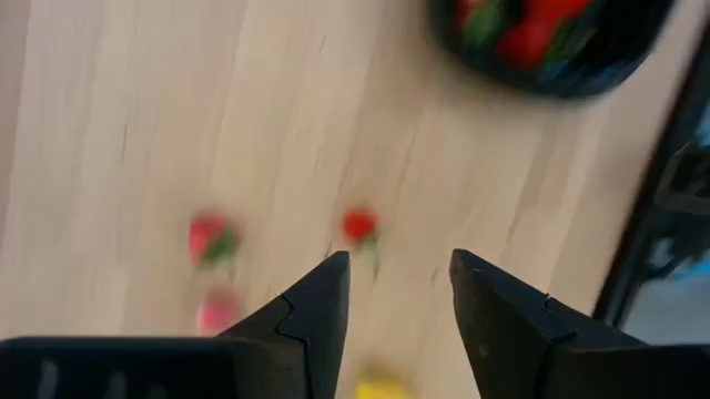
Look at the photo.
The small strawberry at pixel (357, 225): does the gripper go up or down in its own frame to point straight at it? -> down
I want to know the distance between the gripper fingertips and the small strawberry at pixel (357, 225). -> approx 17.6 cm
